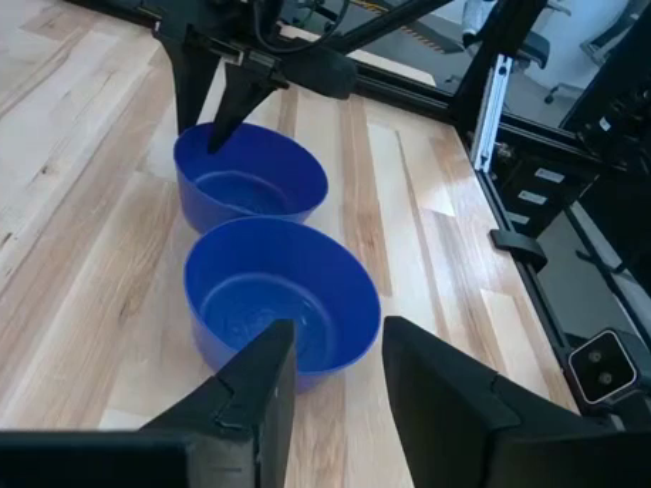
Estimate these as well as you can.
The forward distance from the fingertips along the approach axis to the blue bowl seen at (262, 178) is 12 in.
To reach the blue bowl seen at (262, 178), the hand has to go left.
